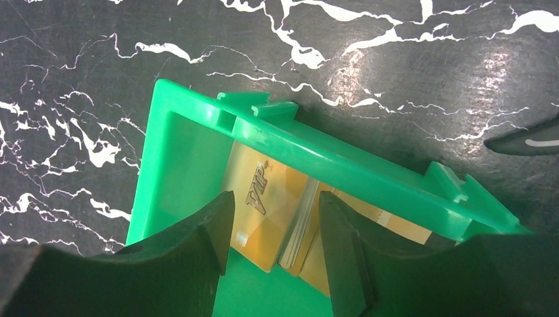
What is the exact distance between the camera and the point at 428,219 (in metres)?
0.089

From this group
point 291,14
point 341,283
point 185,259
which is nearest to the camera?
point 185,259

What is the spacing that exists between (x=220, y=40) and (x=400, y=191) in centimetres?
14.9

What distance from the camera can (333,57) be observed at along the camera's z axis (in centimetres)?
16.2

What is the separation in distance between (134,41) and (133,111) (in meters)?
0.051

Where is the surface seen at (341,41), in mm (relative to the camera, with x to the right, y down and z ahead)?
(34, -67, 159)

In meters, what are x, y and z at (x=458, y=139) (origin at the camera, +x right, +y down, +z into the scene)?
(0.094, -0.012, 0.149)

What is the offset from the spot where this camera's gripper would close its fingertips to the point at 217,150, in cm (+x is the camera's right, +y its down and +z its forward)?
(-2.7, -2.4, 1.3)

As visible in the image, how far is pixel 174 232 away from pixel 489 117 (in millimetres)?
155

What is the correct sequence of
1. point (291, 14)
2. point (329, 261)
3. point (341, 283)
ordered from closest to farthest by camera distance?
1. point (341, 283)
2. point (329, 261)
3. point (291, 14)

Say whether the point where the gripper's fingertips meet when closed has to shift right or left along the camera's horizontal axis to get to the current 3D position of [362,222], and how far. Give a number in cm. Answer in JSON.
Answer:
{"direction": "right", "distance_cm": 3.6}

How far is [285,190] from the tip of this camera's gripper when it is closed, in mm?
22

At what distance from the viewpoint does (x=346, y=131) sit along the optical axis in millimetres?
168

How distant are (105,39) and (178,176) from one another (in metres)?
0.152

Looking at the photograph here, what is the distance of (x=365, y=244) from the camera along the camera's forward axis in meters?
0.076

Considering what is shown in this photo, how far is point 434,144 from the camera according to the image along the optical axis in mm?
154

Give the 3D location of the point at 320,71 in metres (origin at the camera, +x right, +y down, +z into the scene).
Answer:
(0.023, -0.052, 0.166)

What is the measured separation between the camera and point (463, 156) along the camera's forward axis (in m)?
0.150

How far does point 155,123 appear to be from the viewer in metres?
0.116

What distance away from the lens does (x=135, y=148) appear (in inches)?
8.99

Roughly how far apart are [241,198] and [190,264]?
10.5 cm

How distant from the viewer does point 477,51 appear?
0.454ft

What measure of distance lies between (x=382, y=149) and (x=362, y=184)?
0.253 feet

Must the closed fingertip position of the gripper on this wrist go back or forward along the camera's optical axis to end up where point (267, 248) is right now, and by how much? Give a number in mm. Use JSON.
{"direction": "forward", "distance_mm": 30}

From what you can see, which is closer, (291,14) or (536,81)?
(536,81)

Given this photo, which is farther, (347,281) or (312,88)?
(312,88)

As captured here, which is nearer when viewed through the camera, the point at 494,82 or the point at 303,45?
the point at 494,82
